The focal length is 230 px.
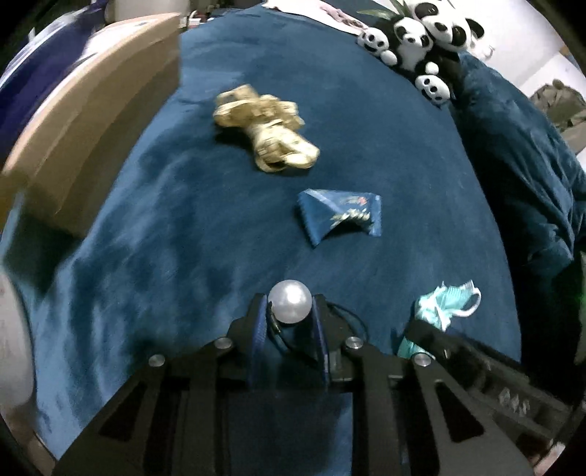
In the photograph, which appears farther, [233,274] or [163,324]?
[233,274]

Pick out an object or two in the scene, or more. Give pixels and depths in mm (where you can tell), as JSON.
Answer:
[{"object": "blue-covered table", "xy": [165, 234], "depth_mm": 115}, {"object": "cardboard box", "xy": [84, 114]}, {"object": "folded blue packet", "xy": [341, 216], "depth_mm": 145}, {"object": "crumpled yellow tape measure", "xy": [264, 126], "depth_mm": 136}, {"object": "pearly white ball", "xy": [290, 301], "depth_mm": 111}]

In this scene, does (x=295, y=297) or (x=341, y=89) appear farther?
(x=341, y=89)

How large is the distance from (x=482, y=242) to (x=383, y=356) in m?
0.336

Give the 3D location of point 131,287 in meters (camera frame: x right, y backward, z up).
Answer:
(-0.088, -0.100, -0.023)

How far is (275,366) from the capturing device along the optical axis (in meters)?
0.116

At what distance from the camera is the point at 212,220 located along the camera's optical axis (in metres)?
0.128

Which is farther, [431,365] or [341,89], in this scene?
[341,89]

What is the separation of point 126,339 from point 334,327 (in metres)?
0.110

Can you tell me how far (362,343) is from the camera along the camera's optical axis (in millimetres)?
79

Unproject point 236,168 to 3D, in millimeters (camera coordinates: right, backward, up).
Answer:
(-37, -144, 52)

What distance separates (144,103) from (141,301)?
14.2 centimetres

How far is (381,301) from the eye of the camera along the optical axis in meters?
0.157

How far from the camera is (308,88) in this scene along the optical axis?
8.48 inches

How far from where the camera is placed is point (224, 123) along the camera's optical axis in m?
0.135

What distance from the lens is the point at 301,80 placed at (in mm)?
218

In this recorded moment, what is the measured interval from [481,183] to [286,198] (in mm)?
488

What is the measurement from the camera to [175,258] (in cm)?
11.4
